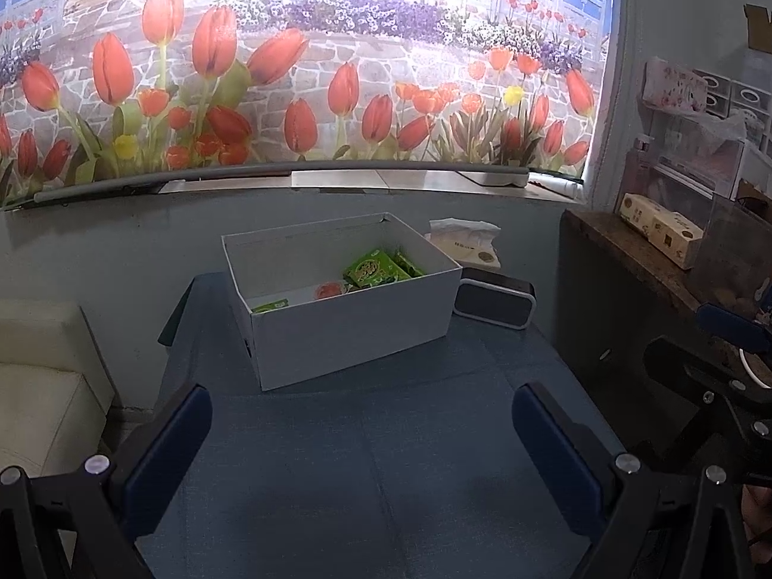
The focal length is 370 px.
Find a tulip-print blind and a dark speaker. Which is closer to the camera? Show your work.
Tulip-print blind: pixel (174, 21), depth ≈ 44.6 cm
Dark speaker: pixel (491, 298), depth ≈ 56.3 cm
Depths: 44.6 < 56.3
Closer: tulip-print blind
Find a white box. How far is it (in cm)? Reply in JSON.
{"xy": [293, 344], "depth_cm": 41.0}
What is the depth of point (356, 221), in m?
0.615
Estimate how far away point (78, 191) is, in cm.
53.1
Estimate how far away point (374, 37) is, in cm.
55.8
